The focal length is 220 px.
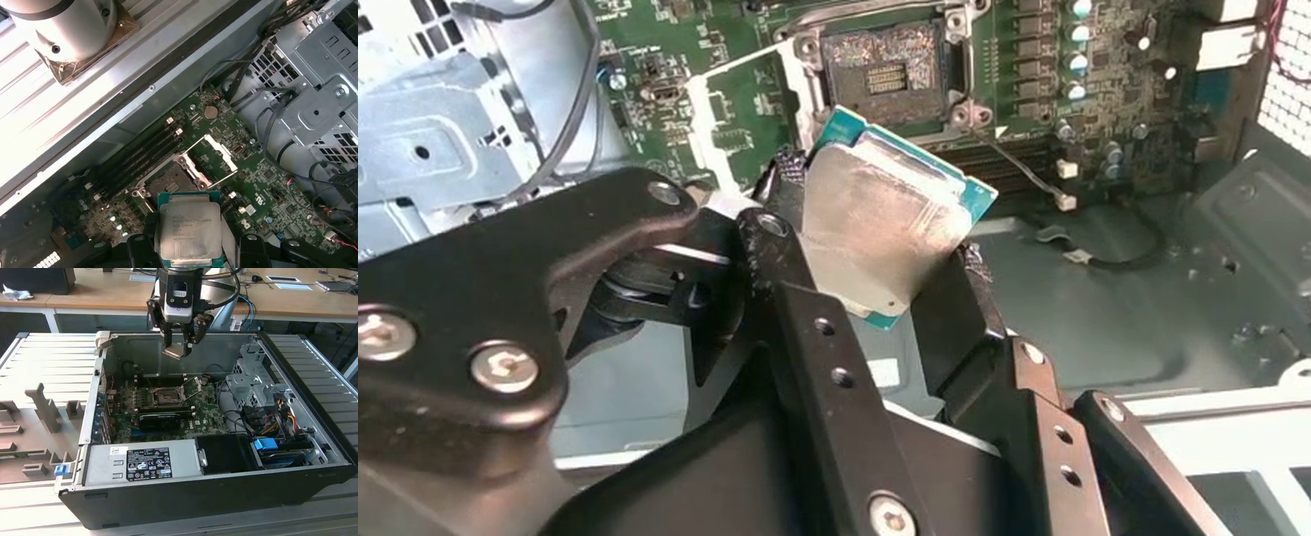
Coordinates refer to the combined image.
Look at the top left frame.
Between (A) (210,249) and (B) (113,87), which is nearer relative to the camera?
(A) (210,249)

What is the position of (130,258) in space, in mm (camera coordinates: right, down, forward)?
(-20, 54, 97)

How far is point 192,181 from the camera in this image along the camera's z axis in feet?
1.048

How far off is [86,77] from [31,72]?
0.095m

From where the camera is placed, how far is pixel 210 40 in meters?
0.184

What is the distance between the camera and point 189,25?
14.25 inches

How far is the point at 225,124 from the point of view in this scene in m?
0.328

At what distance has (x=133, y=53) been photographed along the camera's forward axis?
362 mm

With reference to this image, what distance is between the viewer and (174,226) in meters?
0.154

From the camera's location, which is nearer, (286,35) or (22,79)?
(286,35)

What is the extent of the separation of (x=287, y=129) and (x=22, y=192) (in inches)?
10.41

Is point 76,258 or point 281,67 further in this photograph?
point 281,67

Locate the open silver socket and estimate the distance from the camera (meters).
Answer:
(172,177), 0.320 meters

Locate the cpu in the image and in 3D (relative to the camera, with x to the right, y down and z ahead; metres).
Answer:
(187,231), at (0.007, 0.066, 0.154)

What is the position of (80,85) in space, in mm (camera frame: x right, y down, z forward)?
(-159, -82, 361)

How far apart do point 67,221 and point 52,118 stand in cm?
16.4

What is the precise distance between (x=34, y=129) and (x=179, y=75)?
11.51 inches

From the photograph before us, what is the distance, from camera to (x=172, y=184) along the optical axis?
1.049 feet

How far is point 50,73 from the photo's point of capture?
36.5cm
